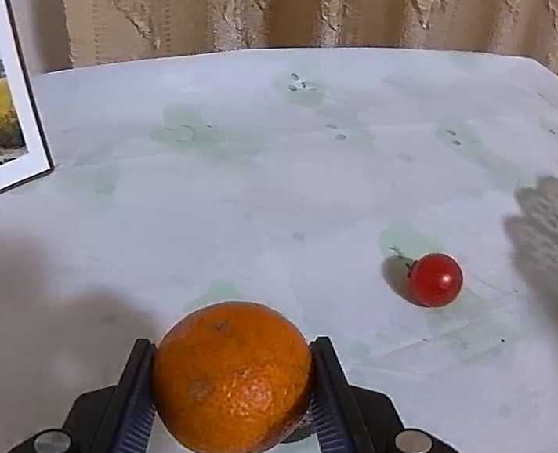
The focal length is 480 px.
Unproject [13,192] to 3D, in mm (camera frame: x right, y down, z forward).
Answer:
(-178, -23, 290)

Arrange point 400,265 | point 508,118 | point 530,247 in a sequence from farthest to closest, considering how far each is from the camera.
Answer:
point 508,118
point 530,247
point 400,265

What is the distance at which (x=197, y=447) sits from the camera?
0.10m

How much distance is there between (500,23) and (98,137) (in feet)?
2.39

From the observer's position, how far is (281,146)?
0.35m

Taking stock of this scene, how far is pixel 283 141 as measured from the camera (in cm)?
35.3

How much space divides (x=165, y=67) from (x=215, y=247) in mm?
193

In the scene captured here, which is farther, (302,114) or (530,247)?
(302,114)

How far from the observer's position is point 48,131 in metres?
0.34

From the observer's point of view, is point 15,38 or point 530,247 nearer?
point 15,38

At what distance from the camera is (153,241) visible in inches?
10.65

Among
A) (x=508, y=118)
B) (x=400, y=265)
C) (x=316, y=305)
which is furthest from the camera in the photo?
(x=508, y=118)

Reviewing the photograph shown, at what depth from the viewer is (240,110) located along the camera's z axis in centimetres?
38.1

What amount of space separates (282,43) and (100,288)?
54.2 centimetres

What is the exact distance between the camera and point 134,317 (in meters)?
0.23

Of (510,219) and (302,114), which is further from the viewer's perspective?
(302,114)

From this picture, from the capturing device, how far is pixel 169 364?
0.337ft

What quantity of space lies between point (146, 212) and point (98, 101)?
0.14 m

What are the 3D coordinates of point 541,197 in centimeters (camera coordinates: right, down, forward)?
(20.7, -2.3, 33.9)

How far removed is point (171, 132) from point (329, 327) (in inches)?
7.74

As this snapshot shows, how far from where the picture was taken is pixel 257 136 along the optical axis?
0.36 metres

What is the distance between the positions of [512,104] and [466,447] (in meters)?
0.38

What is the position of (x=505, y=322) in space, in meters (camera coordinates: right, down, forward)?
(0.129, 0.054, 0.249)
